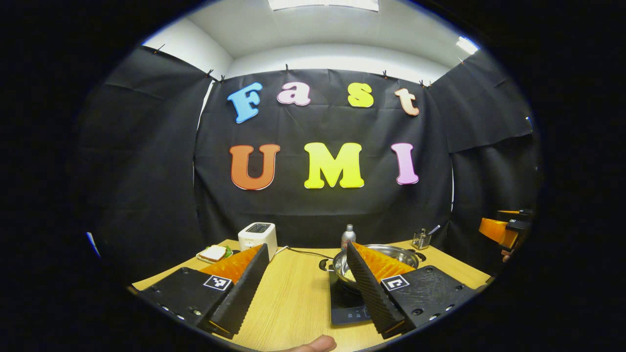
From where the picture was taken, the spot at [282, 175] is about 86 centimeters away.
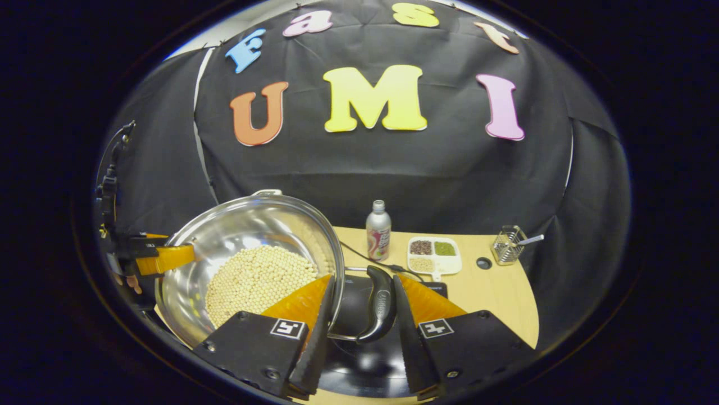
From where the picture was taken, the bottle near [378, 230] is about 44 centimeters away.
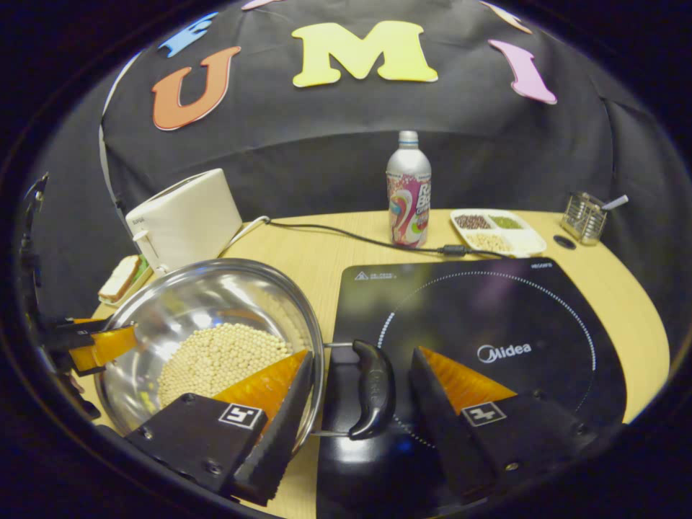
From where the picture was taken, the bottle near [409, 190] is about 30 centimeters away.
